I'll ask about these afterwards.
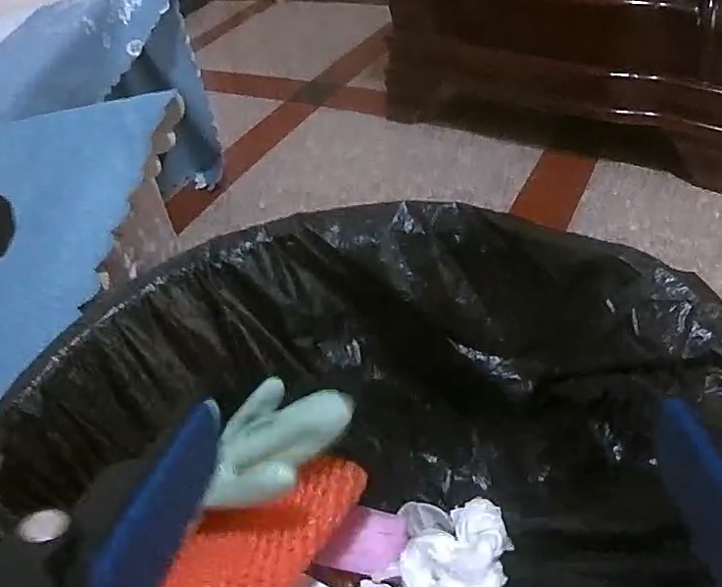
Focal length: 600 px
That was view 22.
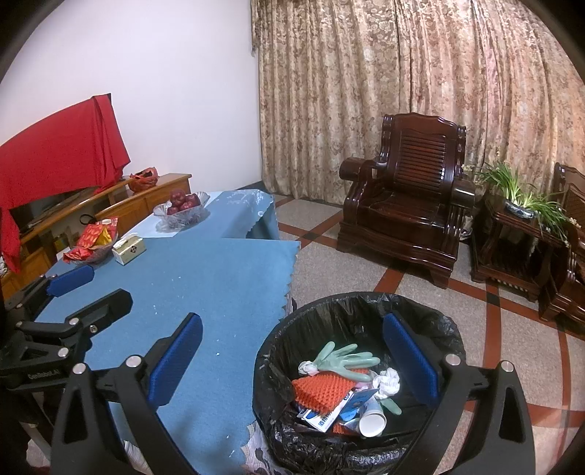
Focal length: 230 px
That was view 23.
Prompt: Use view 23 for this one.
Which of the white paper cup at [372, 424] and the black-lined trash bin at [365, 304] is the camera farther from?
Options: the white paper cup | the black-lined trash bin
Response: the black-lined trash bin

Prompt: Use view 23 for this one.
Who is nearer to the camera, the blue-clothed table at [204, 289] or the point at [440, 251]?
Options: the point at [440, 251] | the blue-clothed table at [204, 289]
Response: the blue-clothed table at [204, 289]

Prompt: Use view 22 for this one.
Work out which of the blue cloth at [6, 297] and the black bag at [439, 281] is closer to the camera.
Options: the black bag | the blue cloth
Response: the black bag

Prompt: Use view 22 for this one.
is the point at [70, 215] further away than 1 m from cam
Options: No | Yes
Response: No

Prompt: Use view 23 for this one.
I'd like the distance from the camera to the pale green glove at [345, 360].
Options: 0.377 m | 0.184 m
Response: 0.377 m

